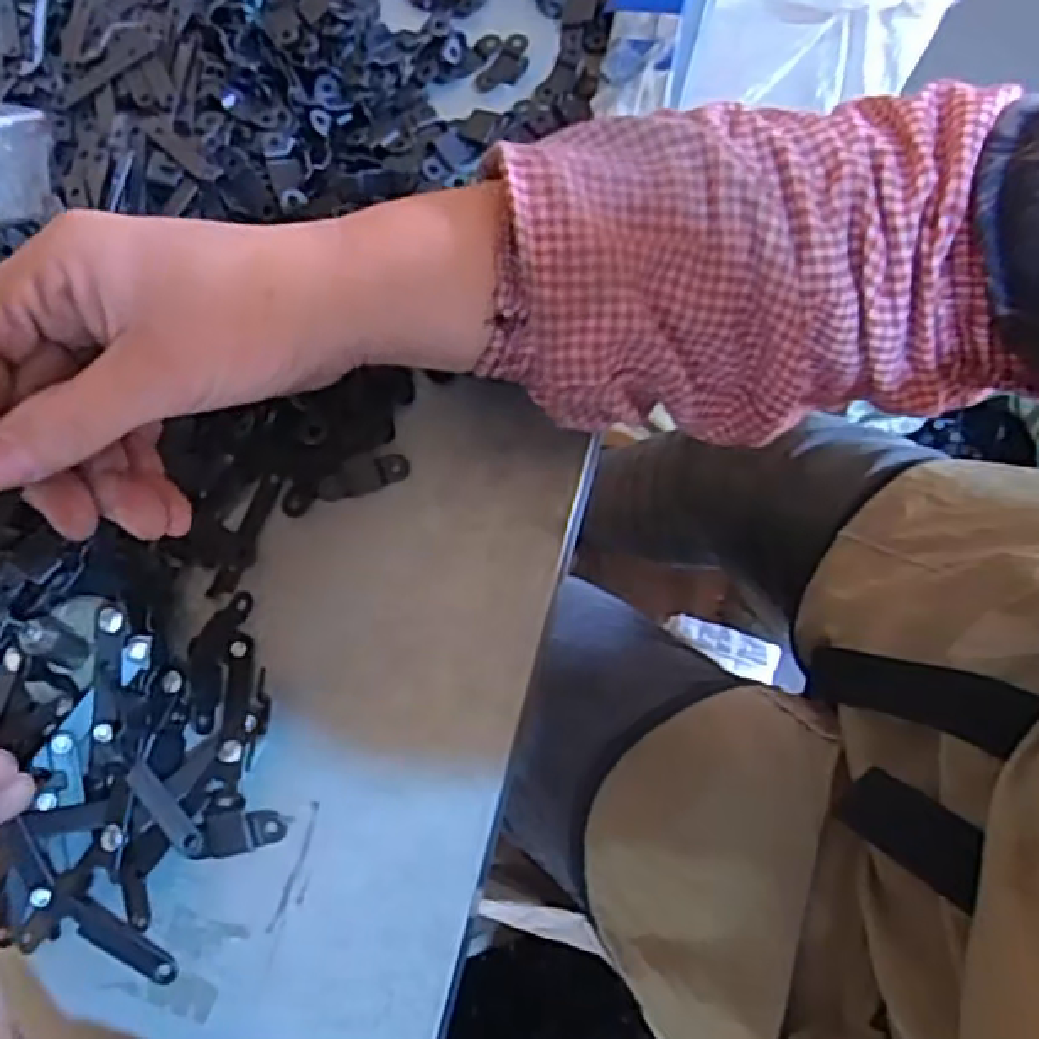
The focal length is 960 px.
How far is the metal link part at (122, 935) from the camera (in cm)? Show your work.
Edge pixels: (67, 902), (175, 979)
Real span ~ 4.2 cm
Apparent span = sqrt((175 - 67)**2 + (979 - 902)**2) = 133 px
Distance from the camera = focal length * real span / apparent span = 960 * 4.2 / 133 = 30.3 cm
